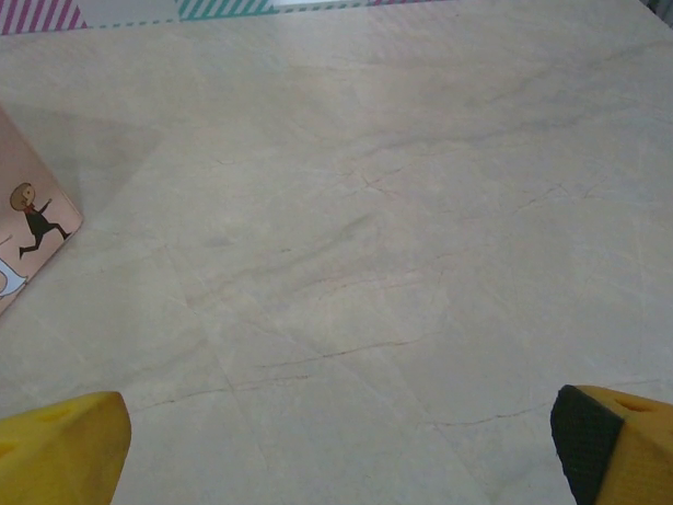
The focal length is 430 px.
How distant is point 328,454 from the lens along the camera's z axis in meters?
0.148

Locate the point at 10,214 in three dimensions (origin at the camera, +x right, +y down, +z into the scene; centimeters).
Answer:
(-14.1, -1.7, 18.3)

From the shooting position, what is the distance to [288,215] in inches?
8.64

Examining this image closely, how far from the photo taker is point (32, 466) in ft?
0.216

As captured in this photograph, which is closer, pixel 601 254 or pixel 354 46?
pixel 601 254

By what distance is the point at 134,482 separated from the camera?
14.6 cm

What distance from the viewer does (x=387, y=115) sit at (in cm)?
26.8

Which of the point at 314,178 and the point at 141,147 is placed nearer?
the point at 314,178

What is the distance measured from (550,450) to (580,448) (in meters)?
0.072

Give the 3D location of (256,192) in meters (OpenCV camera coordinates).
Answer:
(-0.043, -0.032, 0.231)

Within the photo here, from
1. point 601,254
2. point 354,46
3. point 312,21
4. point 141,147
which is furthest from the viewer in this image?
point 312,21

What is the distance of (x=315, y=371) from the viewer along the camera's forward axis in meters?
0.167

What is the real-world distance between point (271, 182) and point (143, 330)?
10.0cm

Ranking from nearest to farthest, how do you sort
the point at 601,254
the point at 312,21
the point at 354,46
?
the point at 601,254, the point at 354,46, the point at 312,21

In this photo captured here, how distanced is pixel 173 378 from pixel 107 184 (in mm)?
132

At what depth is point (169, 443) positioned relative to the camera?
0.153 m

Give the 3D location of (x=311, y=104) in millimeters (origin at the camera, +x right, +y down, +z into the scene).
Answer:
(-16, -96, 279)

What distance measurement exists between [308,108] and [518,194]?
0.140 m

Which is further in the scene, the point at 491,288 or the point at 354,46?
the point at 354,46

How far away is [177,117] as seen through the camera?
0.278 metres

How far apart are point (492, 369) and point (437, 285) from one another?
42 millimetres

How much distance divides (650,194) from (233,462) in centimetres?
23.0

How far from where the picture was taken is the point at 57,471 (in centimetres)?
7.1
